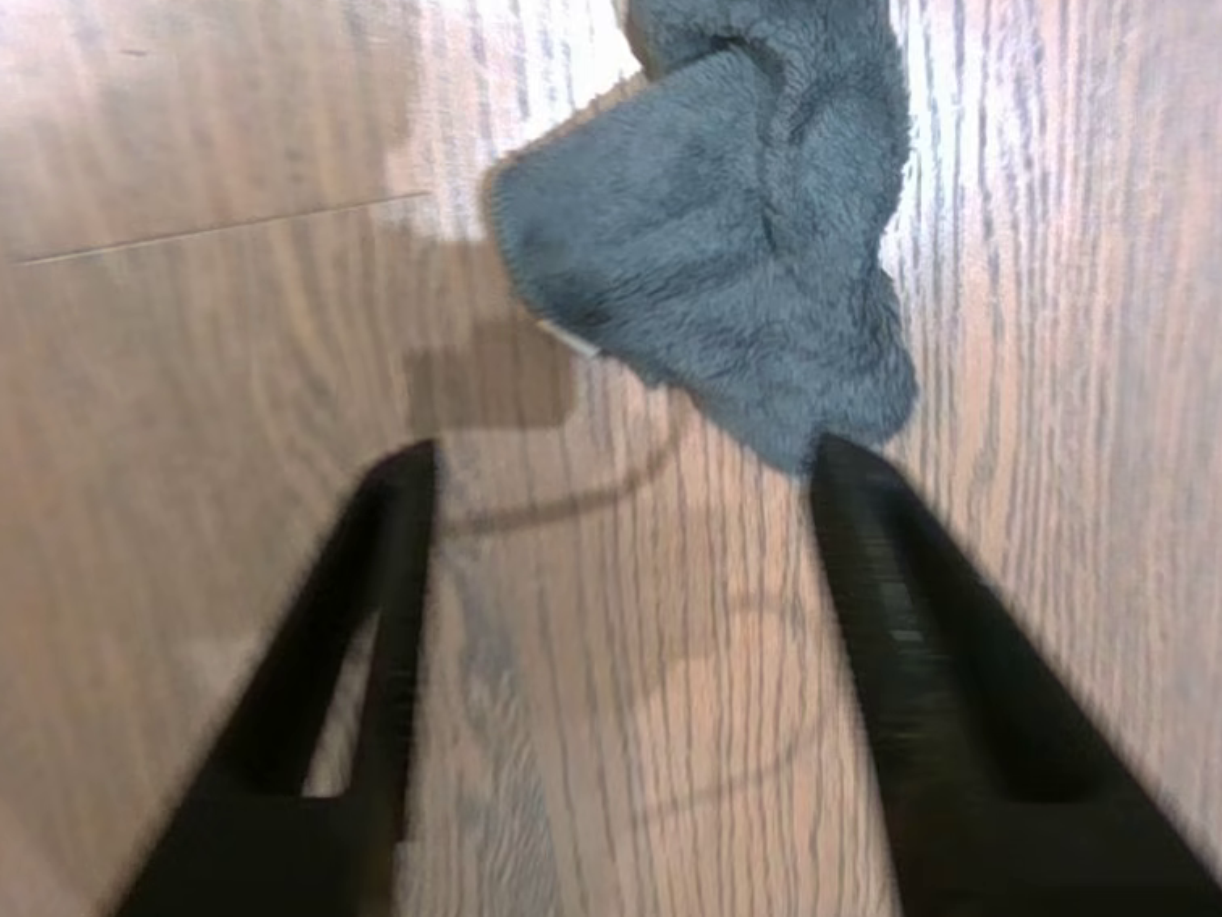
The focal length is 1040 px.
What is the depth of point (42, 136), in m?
0.306
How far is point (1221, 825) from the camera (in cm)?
39.9
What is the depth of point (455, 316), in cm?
32.7
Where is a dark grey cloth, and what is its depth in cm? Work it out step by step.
Position in the image: (691, 219)
Edge pixels: (492, 207), (898, 196)
Size in the image = √((898 - 492)² + (207 - 196)²) = 406 px
True size ≈ 10.7 cm
Depth = focal length × true size / size in the image = 1040 × 10.7 / 406 = 27.4 cm
